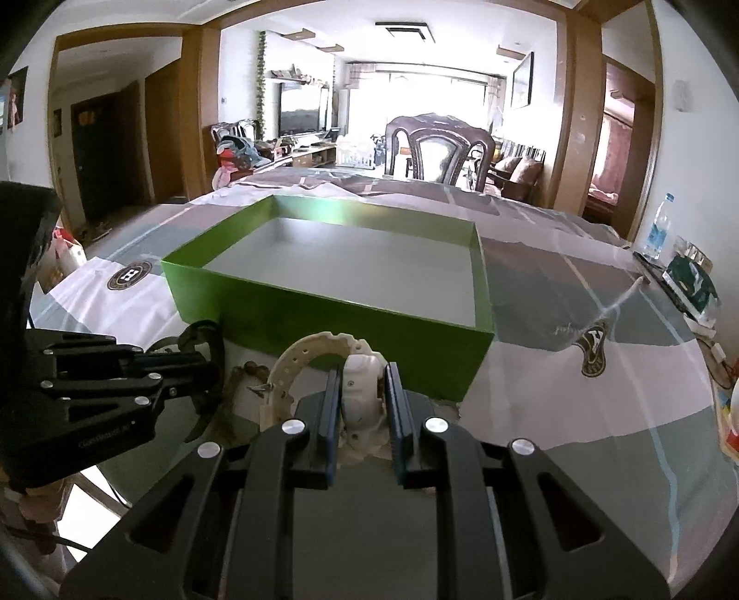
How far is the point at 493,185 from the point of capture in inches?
100.71

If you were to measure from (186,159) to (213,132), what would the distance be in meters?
0.49

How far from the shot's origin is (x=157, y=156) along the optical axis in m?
2.69

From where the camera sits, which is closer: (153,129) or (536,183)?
(536,183)

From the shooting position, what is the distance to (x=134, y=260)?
359 mm

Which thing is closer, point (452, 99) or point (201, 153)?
point (201, 153)

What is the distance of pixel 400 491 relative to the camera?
146 millimetres

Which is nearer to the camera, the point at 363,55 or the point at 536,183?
the point at 536,183

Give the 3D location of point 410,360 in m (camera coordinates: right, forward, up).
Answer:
(0.030, 0.187, -0.041)

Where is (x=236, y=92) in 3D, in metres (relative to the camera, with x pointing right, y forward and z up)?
(-1.662, 2.650, 2.679)

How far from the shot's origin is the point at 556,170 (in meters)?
1.71

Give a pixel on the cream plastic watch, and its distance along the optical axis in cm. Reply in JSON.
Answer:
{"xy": [360, 383], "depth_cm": 10.6}

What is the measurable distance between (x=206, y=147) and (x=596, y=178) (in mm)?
5841

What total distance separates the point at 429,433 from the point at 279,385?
0.08 m

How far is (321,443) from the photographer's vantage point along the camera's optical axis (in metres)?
0.08

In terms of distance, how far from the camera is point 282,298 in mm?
186

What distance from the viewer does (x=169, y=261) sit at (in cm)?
21.7

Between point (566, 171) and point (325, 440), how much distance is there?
2.46 m
